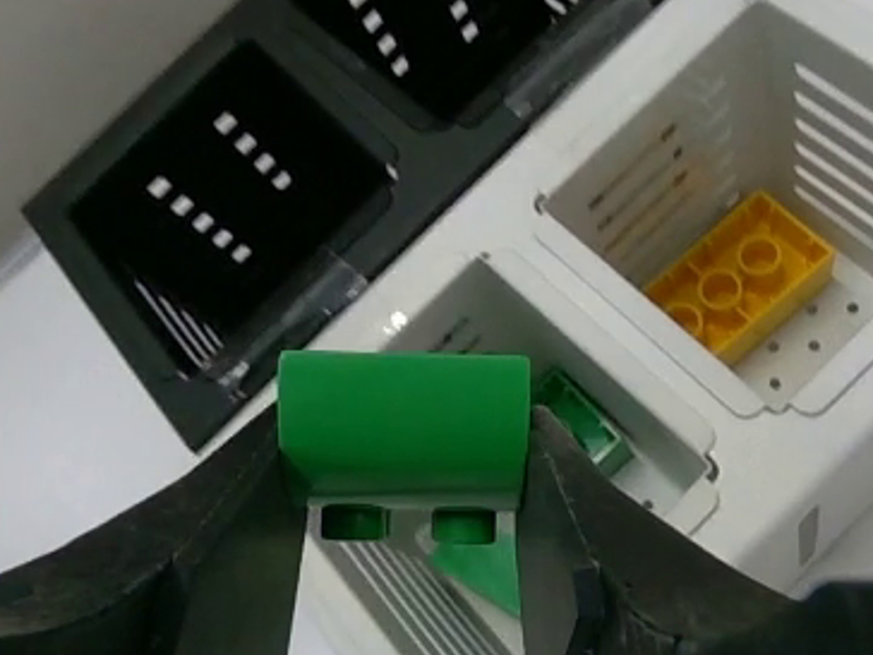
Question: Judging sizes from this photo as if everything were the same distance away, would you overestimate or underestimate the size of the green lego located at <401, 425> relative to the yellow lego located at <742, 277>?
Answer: Overestimate

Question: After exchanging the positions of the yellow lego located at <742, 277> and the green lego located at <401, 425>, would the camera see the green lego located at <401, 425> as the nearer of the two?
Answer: No

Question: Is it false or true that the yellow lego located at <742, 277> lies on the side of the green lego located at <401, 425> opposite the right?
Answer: False

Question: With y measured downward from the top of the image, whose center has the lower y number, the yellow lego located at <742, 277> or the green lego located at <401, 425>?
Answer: The yellow lego

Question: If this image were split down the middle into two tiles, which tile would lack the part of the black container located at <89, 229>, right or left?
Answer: Right

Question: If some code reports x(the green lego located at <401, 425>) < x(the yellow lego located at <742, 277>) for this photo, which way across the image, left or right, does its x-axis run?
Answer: Right

